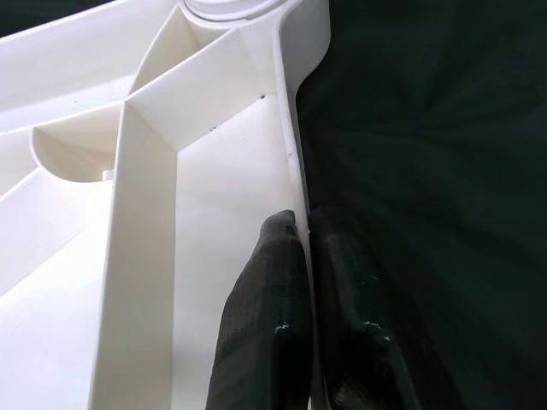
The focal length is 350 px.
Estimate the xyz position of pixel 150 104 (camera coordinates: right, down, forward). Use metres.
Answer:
(-0.050, -0.040, 0.139)

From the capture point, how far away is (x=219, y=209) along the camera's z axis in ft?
0.458

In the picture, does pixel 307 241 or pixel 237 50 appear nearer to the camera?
pixel 307 241

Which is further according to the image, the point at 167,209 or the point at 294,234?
the point at 167,209

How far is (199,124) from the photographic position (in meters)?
0.155

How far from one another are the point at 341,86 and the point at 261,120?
0.037 metres

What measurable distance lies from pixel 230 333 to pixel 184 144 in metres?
0.117

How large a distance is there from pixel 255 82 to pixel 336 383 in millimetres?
119

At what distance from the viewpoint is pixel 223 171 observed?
147mm

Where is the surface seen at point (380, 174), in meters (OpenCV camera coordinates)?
(0.036, -0.010, 0.117)

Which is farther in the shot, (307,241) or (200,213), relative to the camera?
(200,213)

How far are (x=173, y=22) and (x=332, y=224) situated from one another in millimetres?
125

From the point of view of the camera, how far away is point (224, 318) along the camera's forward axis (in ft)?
0.216

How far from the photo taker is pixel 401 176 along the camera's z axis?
11.5cm

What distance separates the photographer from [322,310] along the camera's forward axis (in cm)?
6.6

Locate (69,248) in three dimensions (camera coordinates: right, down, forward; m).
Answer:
(-0.096, 0.021, 0.163)

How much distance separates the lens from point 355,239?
0.237 ft

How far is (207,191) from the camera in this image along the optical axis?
14.6 cm

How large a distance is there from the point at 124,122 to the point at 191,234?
0.164 ft

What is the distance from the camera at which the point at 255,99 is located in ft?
0.505

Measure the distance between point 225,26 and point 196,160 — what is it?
0.185ft
